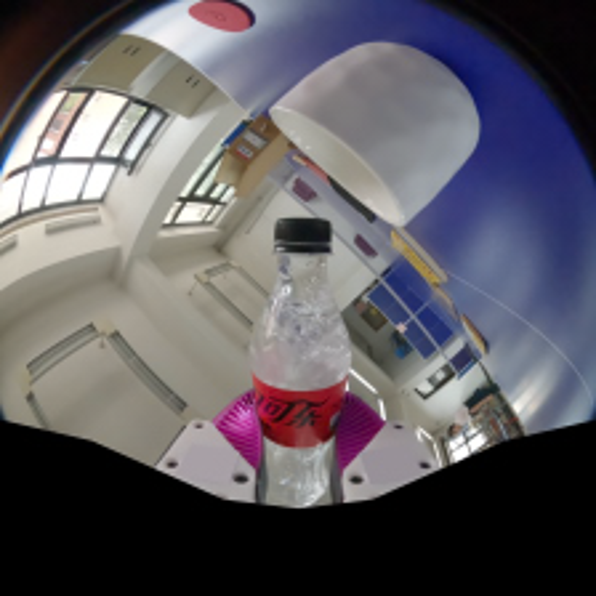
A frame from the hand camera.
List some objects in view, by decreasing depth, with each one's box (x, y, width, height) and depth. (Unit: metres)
- yellow object: [391, 231, 53, 54], 0.596 m
- cardboard box: [216, 114, 74, 83], 0.527 m

